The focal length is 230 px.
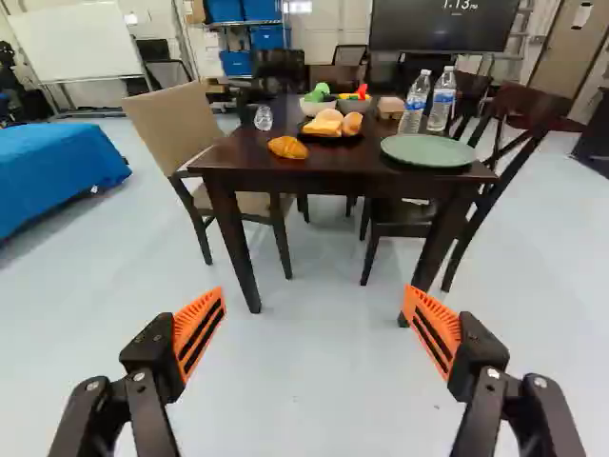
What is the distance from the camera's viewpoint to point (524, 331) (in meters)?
0.980

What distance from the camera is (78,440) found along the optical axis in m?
0.079

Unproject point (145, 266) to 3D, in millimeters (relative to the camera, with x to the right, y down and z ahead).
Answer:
(-994, 171, 1345)

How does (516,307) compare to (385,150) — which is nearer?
(385,150)

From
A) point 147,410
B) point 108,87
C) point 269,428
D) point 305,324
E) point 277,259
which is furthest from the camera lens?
point 108,87

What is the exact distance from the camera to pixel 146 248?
4.792 ft

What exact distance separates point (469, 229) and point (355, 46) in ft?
10.960

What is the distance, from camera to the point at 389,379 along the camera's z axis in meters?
0.859

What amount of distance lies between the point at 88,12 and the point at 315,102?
4.798m

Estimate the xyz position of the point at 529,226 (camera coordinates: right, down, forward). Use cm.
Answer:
(151.9, -7.9, 155.4)

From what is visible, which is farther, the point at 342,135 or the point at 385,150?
the point at 342,135

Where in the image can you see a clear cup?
[264, 118]

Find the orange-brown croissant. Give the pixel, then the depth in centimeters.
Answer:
(287, 147), 62.0 centimeters

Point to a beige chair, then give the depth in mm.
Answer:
[173, 125], 930 mm

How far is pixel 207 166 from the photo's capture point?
0.599 m

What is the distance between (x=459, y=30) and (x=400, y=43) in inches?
27.03

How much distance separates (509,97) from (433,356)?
1116mm

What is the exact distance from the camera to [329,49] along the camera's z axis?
11.433ft

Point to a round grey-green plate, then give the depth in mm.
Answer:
(430,151), 645 mm

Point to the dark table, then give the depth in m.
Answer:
(333, 170), 0.575 m

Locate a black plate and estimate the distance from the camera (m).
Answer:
(332, 136), 0.738 m

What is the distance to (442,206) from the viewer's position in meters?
0.630

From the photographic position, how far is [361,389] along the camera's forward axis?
32.97 inches
